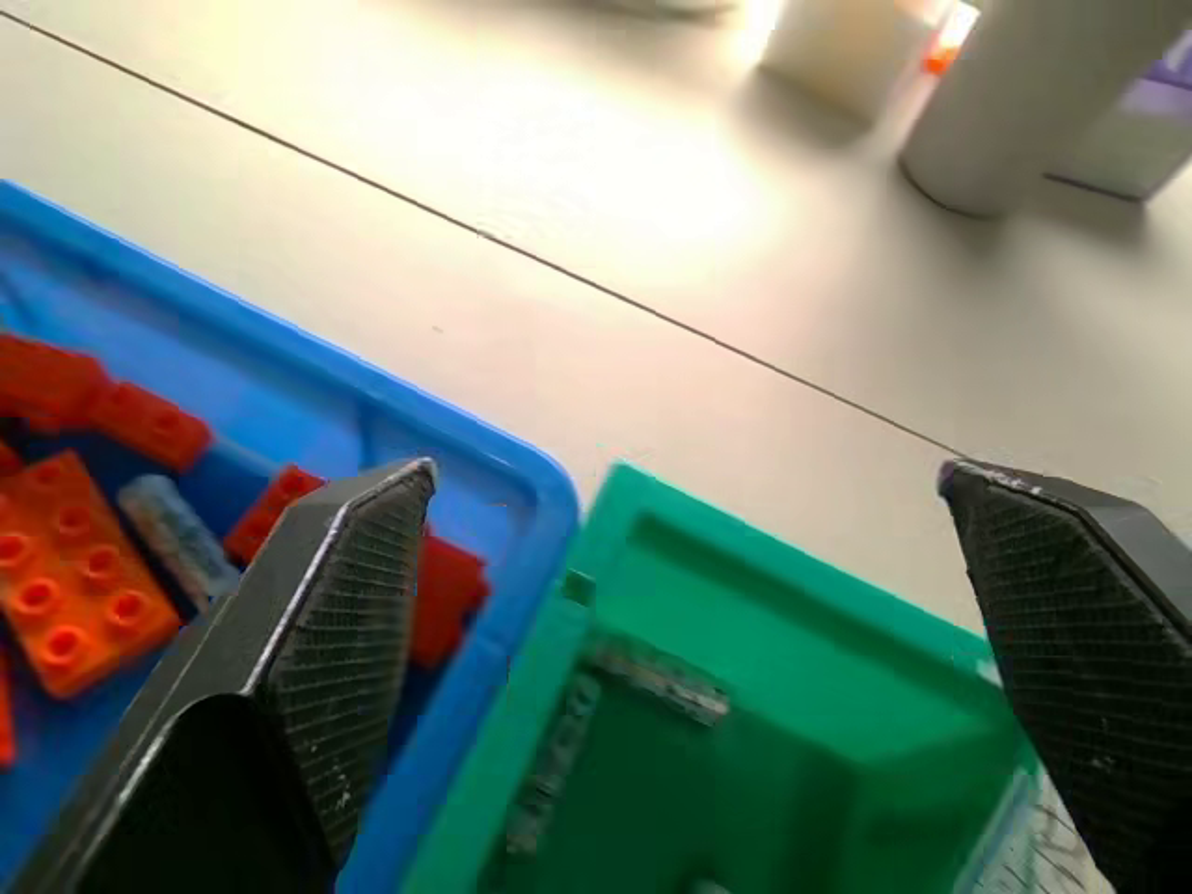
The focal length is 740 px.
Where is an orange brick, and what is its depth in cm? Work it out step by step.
Position in the image: (131, 414)
Opposite edges: (98, 398), (202, 452)
Size in the image = √((202 - 98)² + (452 - 398)²) = 117 px
True size ≈ 3.3 cm
Depth = focal length · true size / size in the image = 740 · 3.3 / 117 = 20.9 cm
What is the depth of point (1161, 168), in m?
0.432
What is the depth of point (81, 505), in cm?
19.2
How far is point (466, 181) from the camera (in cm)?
31.5
